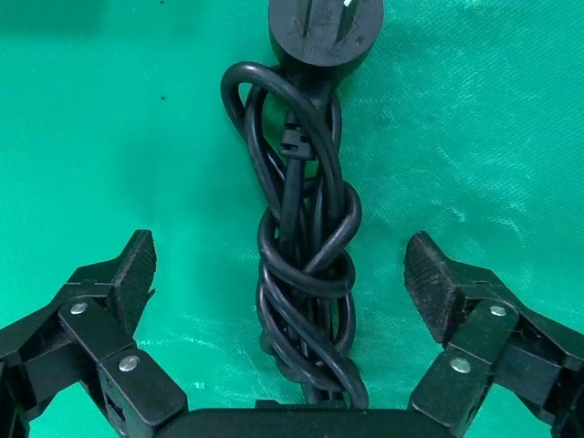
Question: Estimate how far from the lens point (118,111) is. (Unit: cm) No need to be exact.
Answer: 16 cm

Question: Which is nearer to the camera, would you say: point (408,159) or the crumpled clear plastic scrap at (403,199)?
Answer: no crumpled clear plastic scrap in view

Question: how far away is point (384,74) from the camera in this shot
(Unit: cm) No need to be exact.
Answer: 16 cm

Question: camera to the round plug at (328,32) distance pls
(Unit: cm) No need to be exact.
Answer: 12 cm

